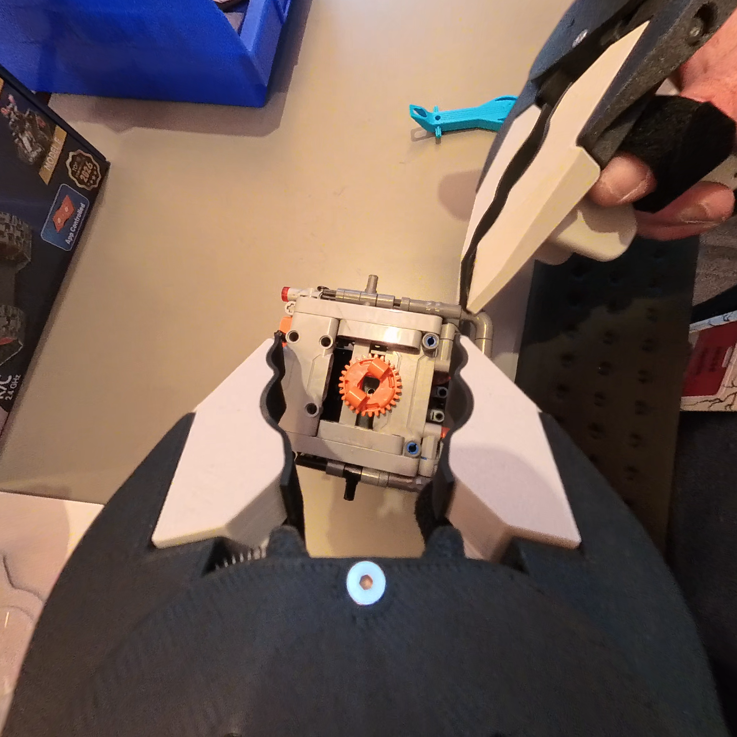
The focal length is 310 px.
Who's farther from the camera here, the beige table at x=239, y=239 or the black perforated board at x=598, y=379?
the beige table

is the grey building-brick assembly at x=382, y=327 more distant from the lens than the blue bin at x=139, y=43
nope

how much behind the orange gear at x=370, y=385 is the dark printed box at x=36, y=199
approx. 10.5 cm

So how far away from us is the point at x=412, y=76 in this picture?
approx. 27.5 cm

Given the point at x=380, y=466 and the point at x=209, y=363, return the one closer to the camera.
the point at x=380, y=466

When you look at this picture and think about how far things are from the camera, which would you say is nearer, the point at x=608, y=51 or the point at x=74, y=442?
the point at x=608, y=51

